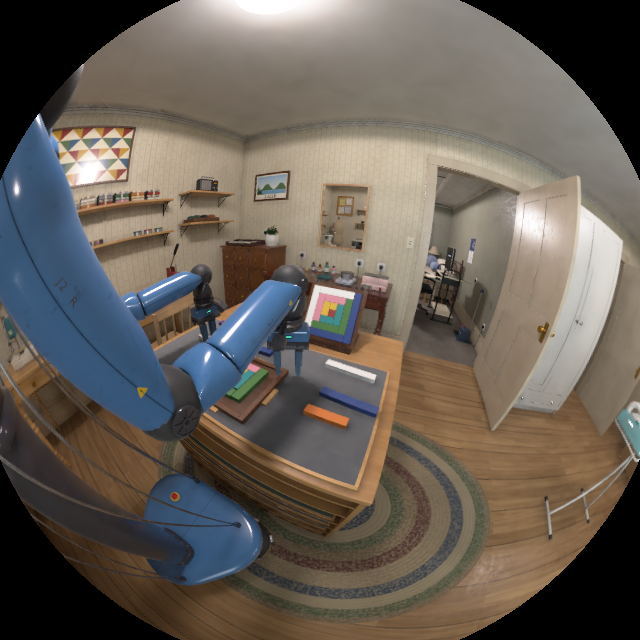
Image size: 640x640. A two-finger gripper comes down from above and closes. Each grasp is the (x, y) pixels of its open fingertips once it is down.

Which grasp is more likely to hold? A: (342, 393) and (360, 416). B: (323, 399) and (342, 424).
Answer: A

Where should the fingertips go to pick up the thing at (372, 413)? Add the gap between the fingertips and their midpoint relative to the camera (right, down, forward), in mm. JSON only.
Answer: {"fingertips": [[352, 416], [363, 397]], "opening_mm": 74, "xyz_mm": [94, 215, 484]}

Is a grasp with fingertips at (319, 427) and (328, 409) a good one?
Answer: Yes

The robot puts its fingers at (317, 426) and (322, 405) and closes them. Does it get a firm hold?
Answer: Yes

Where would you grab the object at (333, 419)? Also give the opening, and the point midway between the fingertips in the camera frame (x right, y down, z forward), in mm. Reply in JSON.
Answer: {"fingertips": [[315, 426], [335, 411]], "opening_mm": 67, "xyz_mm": [14, 226, 447]}

